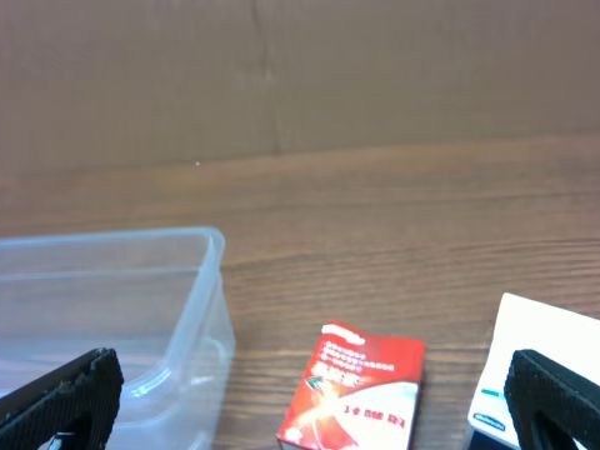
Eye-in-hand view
In the photo, the red box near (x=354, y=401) is found to the right of the gripper.
The left/right displacement of the container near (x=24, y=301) relative to the tool tip is 24 cm to the left.
The vertical component of the red box's offset from the gripper axis, in the wrist image, is 12 cm down.
The forward distance from the fingertips along the gripper's pointing direction to the container is 20 cm.
